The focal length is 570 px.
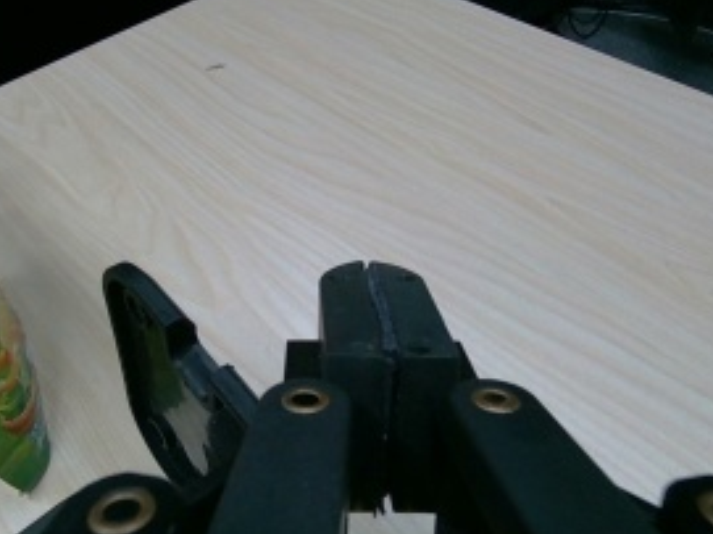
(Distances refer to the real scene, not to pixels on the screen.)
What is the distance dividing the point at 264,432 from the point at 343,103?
0.38 m

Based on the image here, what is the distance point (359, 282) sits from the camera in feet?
0.37

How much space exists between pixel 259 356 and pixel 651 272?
0.701ft

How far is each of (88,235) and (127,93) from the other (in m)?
0.15

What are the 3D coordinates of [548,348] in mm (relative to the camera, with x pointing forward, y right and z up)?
(287, 94, -40)

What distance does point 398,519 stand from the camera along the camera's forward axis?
23.4 cm

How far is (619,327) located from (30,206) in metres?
0.35

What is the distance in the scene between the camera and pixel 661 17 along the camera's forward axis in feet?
5.70

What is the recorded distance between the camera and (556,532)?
52mm

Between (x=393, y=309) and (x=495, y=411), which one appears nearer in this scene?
(x=495, y=411)

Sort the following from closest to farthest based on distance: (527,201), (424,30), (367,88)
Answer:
(527,201)
(367,88)
(424,30)

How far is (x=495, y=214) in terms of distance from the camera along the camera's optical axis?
34.5 centimetres

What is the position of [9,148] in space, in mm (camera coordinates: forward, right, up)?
(386, -245, 84)

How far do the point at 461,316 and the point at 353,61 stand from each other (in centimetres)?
24.8

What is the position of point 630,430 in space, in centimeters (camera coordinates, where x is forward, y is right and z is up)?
(26.0, 12.1, -7.2)

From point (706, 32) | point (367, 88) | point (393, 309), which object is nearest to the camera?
point (393, 309)

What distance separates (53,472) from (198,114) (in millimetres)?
262

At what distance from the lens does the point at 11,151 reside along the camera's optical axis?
385 millimetres

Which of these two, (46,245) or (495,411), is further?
(46,245)

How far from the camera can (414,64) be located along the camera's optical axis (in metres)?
0.45

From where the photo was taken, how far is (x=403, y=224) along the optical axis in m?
0.34

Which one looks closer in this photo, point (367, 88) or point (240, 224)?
point (240, 224)

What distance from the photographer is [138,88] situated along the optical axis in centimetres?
43.1
